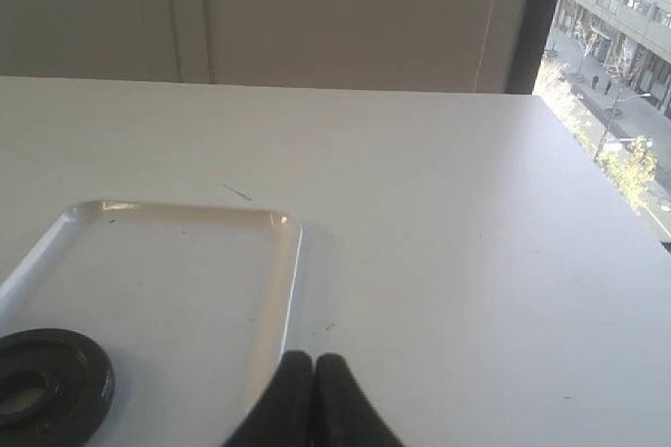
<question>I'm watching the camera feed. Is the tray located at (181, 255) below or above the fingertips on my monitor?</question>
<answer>above</answer>
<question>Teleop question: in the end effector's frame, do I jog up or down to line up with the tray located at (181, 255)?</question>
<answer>down</answer>
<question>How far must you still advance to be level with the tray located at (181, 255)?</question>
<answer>280 millimetres</answer>
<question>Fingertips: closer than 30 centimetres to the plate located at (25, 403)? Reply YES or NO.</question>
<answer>YES</answer>
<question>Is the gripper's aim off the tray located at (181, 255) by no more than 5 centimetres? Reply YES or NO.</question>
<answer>NO</answer>
